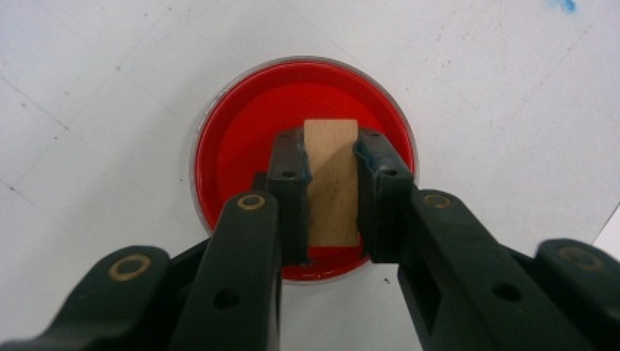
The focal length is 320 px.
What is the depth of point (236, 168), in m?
0.109
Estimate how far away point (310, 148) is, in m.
0.096
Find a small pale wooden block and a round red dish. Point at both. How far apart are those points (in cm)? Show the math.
Small pale wooden block: pixel (329, 135), depth ≈ 9.6 cm
Round red dish: pixel (296, 89), depth ≈ 11.0 cm
Offset in the image plane ≈ 2.1 cm
Depth offset = 11.0 - 9.6 = 1.4 cm
Distance = √(offset in the image plane² + depth offset²) = √(2.1² + 1.4²) = 2.5 cm
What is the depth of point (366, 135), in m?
0.098
